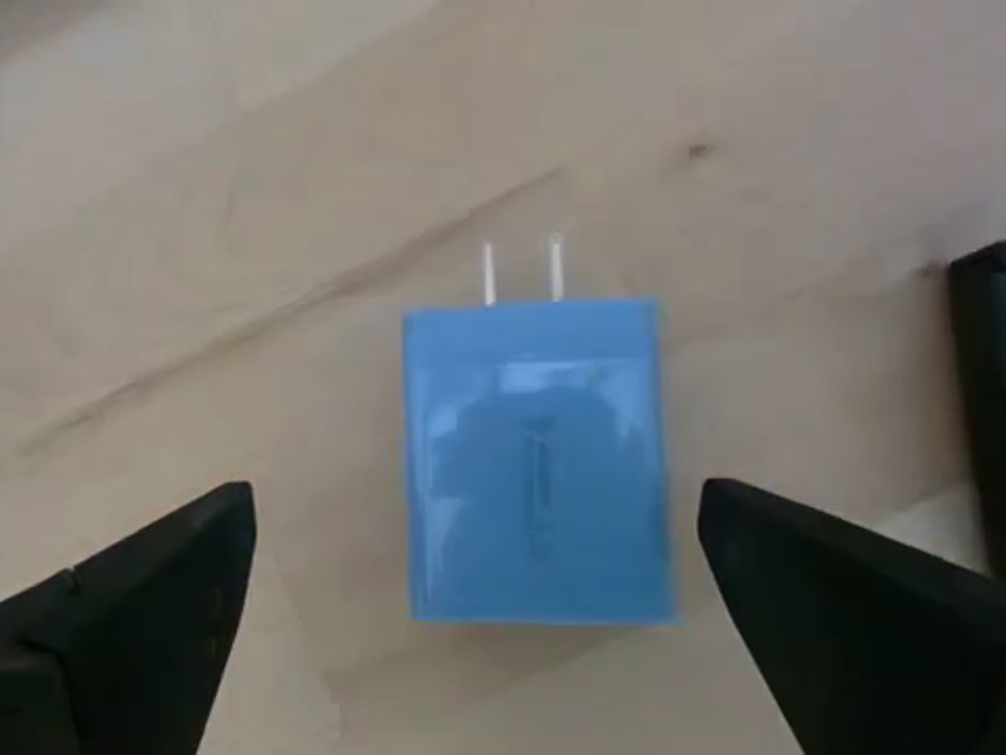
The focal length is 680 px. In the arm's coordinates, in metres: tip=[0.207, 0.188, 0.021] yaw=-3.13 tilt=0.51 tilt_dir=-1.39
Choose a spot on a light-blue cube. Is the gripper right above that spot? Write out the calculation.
Light-blue cube: at (533, 466)
Where the gripper would land: (475, 501)
Offset right in the picture ≈ 0.009 m
Offset up in the picture ≈ 0.006 m
Picture right, in the arm's axes = (cos(yaw), sin(yaw)) = (cos(-3.13), sin(-3.13)) = (-1.000, -0.012)
Picture up, in the arm's axes = (-sin(yaw), cos(yaw)) = (0.012, -1.000)
Move = offset right · picture right + offset up · picture up = 0.009 · (-1.000, -0.012) + 0.006 · (0.012, -1.000) = (-0.009, -0.006) m
Target = tip + move = (0.207, 0.188) + (-0.009, -0.006) = (0.198, 0.182) m
Length of the move = √((-0.009)² + (-0.006)²) = 0.011 m
Lined up (within 0.02 m)? 0.011 < 0.02, so yes
